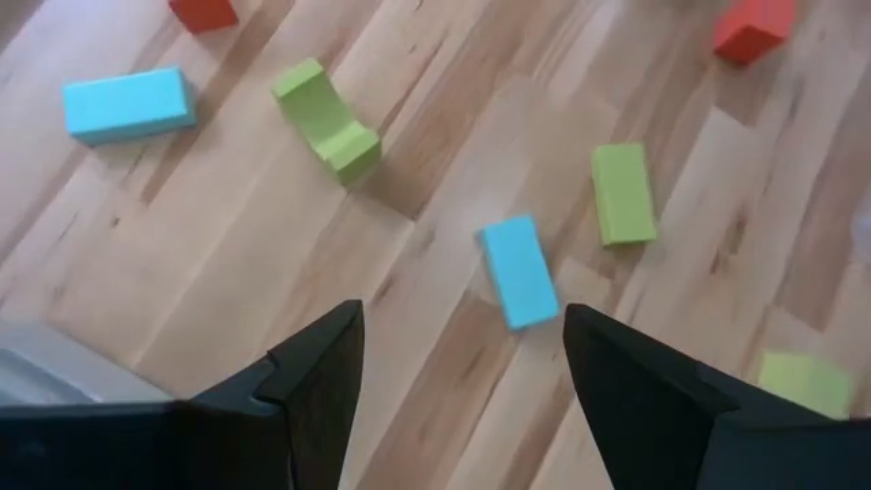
Camera's view: is leftward or rightward the way to push the lime green block located at (623,203) so it ends up touching the cyan block located at (134,106)?

leftward

Cropping away the half of the image with the cyan block located at (134,106), which half would be kept, right or left?

right

Which side of the image centre has room free of the lime green block located at (623,203), left or right?

left

Suppose the image is a map with north at the bottom. Is the lime green block located at (623,203) north of the cyan block located at (134,106)?

yes

